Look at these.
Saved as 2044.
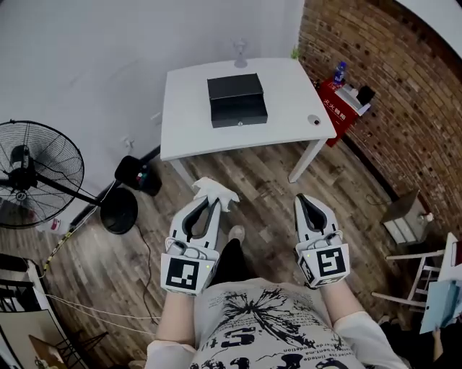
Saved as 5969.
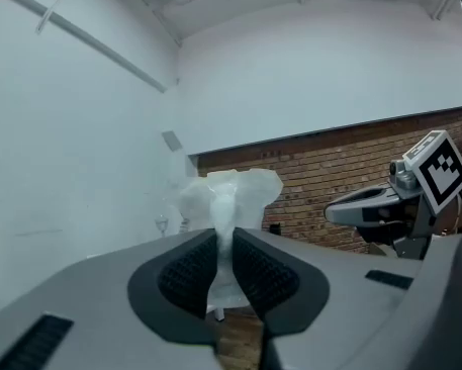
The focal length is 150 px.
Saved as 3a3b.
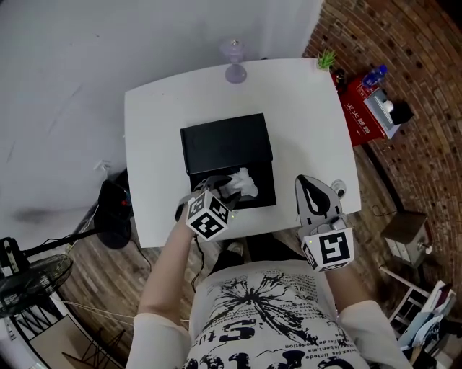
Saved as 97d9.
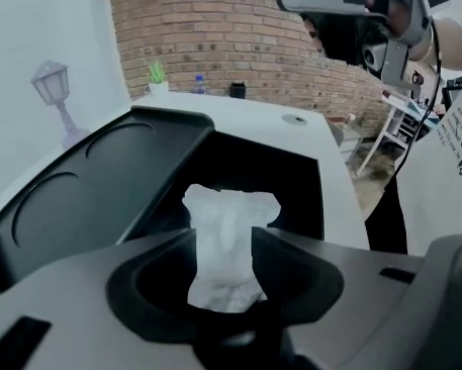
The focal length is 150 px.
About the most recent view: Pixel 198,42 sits 0.73 m from the camera.
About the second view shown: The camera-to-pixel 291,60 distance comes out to 1.27 m.
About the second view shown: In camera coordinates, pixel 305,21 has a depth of 1.14 m.
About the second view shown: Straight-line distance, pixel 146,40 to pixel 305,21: 2.01 m.
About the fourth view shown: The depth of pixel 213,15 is 0.60 m.
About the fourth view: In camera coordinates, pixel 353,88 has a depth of 1.21 m.
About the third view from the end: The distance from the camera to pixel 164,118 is 1.49 m.
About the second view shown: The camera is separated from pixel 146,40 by 1.08 m.
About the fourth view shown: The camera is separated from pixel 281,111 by 0.44 m.
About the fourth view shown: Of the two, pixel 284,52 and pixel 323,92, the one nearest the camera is pixel 284,52.
